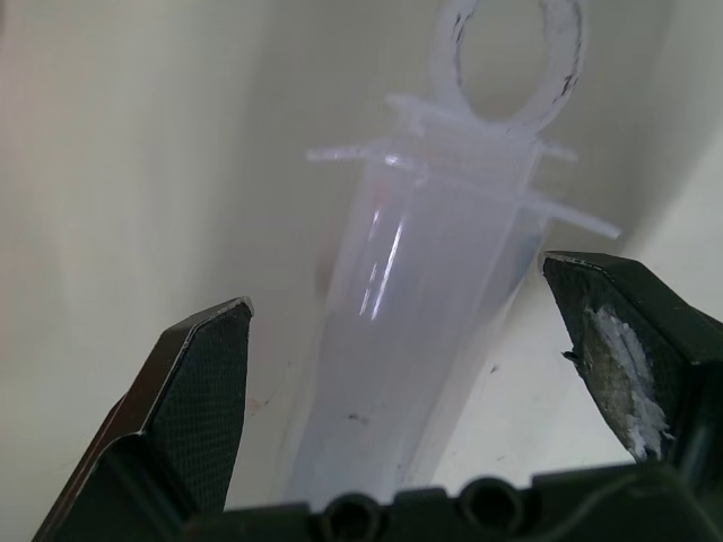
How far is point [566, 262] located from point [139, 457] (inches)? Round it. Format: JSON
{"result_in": 3}

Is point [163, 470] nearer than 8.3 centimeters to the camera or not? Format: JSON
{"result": true}

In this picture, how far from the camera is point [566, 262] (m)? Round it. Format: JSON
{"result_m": 0.09}

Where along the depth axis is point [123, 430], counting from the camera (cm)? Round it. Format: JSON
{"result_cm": 6}

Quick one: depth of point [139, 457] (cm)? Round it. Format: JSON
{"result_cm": 6}

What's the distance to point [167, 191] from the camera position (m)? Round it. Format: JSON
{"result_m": 0.13}

